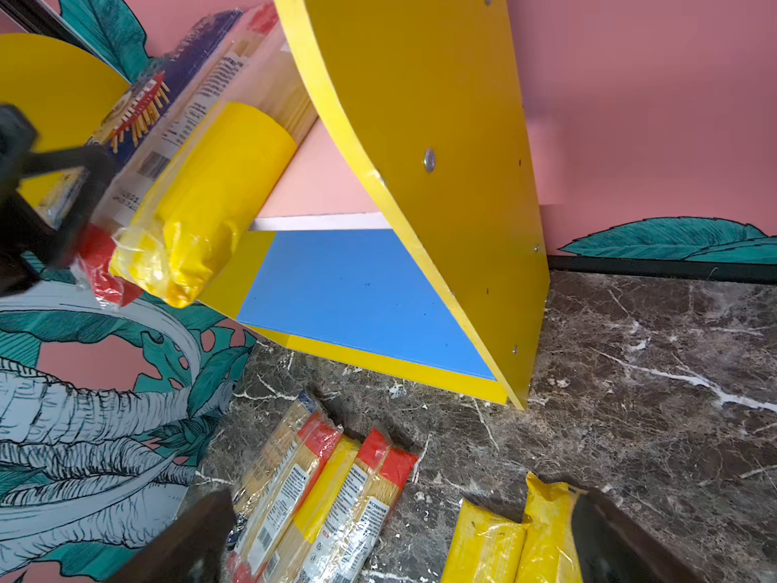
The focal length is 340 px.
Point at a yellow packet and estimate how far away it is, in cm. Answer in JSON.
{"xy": [487, 540], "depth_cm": 42.3}
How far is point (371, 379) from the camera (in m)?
0.62
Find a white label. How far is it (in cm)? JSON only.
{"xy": [311, 574], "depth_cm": 48.6}
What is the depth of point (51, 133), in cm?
40.4
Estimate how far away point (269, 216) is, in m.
0.22
